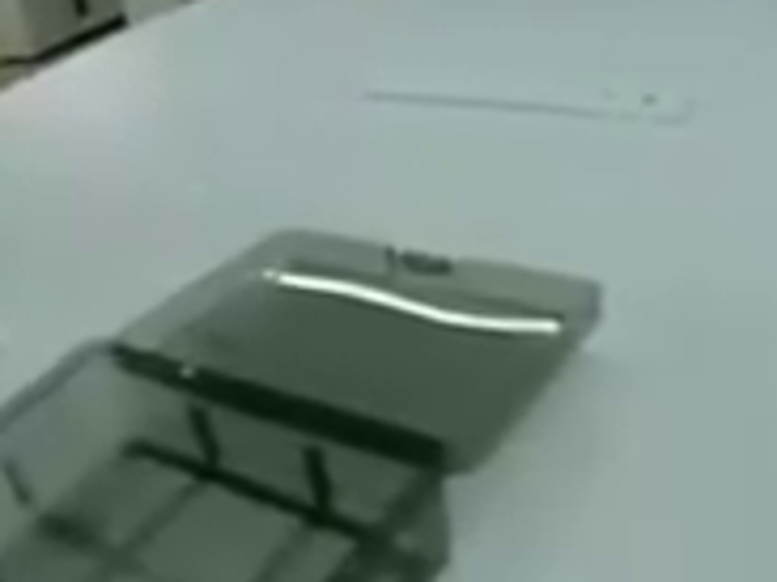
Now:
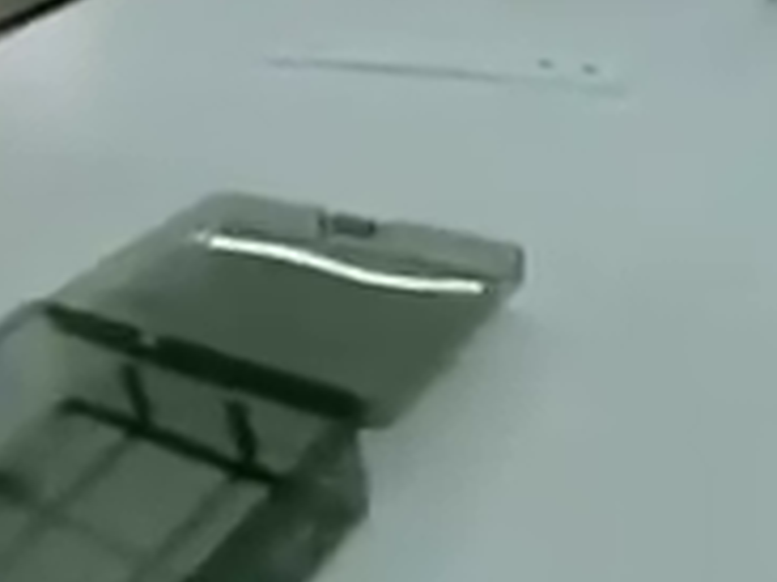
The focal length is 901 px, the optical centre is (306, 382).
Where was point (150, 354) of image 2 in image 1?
[219, 396]
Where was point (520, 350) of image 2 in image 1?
[598, 389]
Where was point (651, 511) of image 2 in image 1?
[738, 557]
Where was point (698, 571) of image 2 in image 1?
out of view
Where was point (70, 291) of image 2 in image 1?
[134, 329]
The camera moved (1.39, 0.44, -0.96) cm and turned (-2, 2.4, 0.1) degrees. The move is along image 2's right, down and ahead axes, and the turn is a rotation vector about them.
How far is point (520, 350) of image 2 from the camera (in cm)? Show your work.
Match in image 1: (598, 389)
Lens distortion: too large to triangulate
Estimated depth ~ 34.9 cm
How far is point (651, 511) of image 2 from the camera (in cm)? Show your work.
Match in image 1: (738, 557)
Lens distortion: too large to triangulate
Estimated depth ~ 27.2 cm
